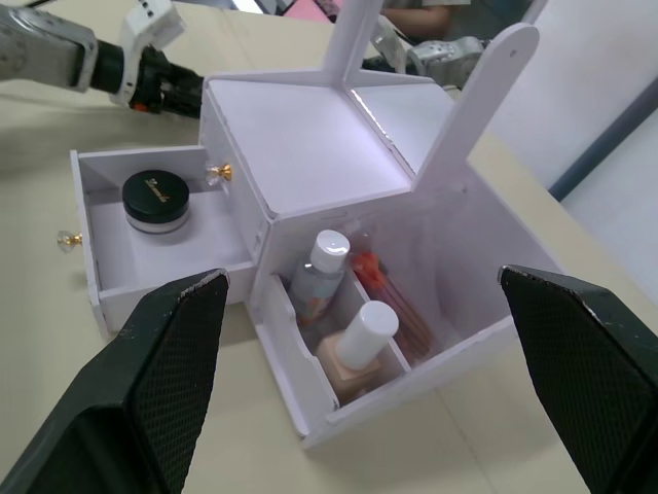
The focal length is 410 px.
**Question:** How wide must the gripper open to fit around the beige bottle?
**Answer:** 1.4 inches

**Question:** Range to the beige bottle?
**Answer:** 9.9 inches

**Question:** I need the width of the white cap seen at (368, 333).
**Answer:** 0.9 inches

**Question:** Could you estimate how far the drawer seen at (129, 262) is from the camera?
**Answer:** 13.4 inches

